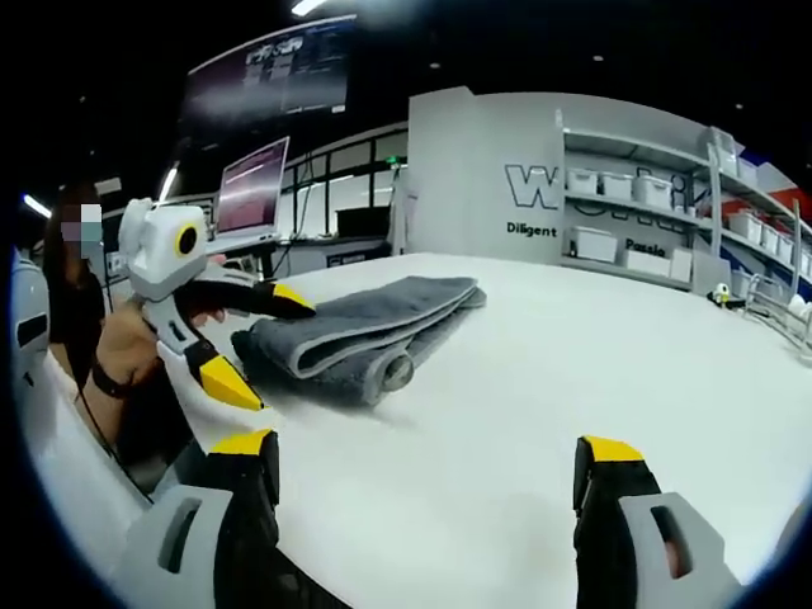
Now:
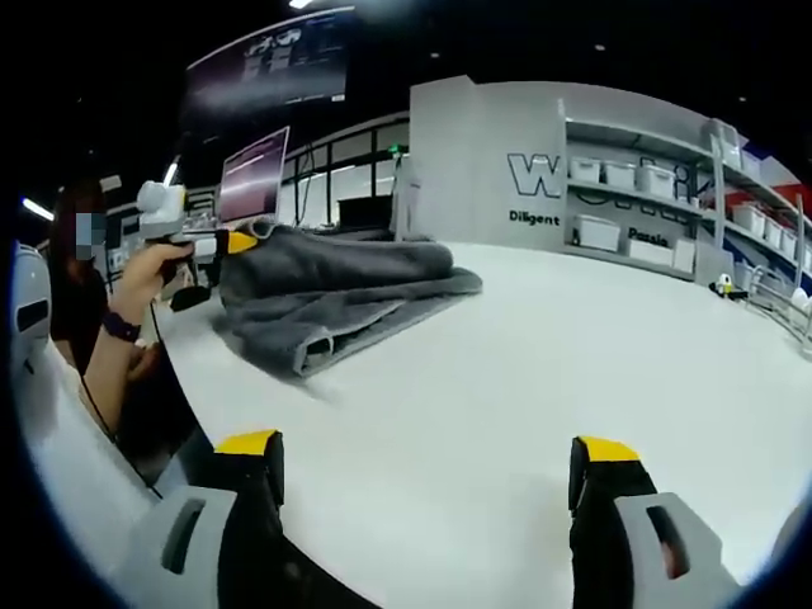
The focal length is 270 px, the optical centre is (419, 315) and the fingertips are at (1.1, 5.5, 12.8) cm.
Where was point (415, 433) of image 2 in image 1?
[420, 453]
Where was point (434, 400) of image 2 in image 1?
[440, 419]
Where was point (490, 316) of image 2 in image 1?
[493, 330]
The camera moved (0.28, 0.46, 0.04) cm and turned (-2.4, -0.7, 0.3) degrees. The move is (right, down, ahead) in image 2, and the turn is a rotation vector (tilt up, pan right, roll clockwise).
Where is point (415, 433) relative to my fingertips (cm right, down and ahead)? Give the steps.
Match in image 1: (420, 453)
Lens distortion: small
Without the rotation = (420, 453) rotated by (2.4, 0.7, -0.3) degrees = (424, 439)
Parallax in x = 424 - 415 = 9 px, too small to triangulate
Depth by eye ≈ 15.3 cm
Right of the camera ≈ -0.2 cm
Down from the camera ≈ 7.2 cm
From the fingertips = (right, down, depth) - fingertips = (-0.2, 7.2, 15.3) - (1.1, 5.5, 12.8) = (-1.3, 1.7, 2.5) cm
If I closed now, would that point be between the fingertips? no
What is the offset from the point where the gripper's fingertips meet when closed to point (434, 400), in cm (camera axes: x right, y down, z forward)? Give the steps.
Match in image 1: (440, 419)
Lens distortion: small
Without the rotation = (440, 419) rotated by (2.4, 0.7, -0.3) degrees = (443, 406)
Parallax in x = 443 - 434 = 9 px, too small to triangulate
Depth by eye ≈ 18.3 cm
Right of the camera ≈ 1.1 cm
Down from the camera ≈ 6.0 cm
From the fingertips = (right, down, depth) - fingertips = (1.1, 6.0, 18.3) - (1.1, 5.5, 12.8) = (0.0, 0.5, 5.5) cm
If I closed now, would that point be between the fingertips? no
